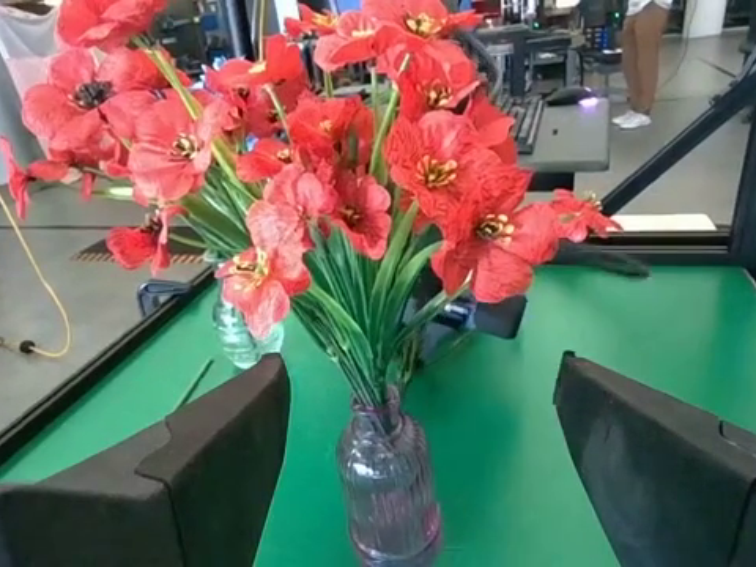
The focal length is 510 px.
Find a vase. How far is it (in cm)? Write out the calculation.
Pixel: (383, 459)
Endpoints: (343, 488), (430, 473)
Span in the image = √((430 − 343)² + (488 − 473)²) = 88 px
Physical span ≈ 5.3 cm
Distance from the camera = focal length × physical span / span in the image = 510 × 5.3 / 88 = 30.7 cm
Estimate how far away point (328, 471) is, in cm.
42.0
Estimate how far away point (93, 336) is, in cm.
240.5
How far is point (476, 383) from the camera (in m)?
0.50
